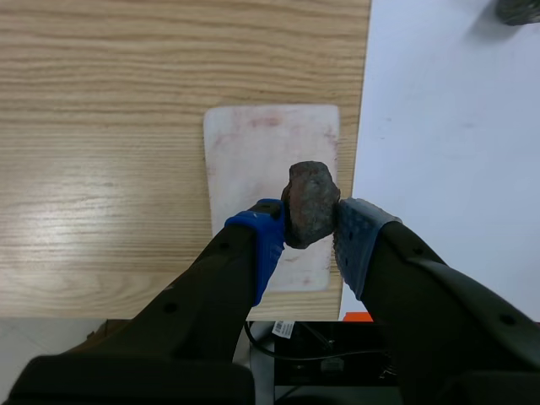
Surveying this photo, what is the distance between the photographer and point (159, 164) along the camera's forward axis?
16.6 cm

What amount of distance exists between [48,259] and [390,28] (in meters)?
0.213

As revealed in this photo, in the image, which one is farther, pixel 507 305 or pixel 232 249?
pixel 232 249

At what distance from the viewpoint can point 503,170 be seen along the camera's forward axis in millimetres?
169

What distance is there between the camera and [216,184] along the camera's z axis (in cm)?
15.7

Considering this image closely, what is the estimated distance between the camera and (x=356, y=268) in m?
0.119

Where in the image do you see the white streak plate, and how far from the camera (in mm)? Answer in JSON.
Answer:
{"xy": [253, 151], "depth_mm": 151}

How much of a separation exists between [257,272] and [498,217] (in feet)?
0.470

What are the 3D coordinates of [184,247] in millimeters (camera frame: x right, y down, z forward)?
(-49, 22, 185)

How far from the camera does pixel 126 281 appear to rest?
0.193m

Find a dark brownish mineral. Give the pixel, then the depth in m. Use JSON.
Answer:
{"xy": [310, 197], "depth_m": 0.126}

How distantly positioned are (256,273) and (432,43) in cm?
12.6

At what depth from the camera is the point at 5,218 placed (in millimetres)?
177

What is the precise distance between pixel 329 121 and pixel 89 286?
6.49 inches

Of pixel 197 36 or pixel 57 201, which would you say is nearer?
pixel 197 36

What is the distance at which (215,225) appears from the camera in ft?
0.545

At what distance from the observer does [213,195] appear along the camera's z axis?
6.28 inches

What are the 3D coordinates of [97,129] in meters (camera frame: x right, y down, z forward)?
(-0.085, -0.038, 0.159)

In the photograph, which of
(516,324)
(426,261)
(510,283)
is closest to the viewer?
(516,324)
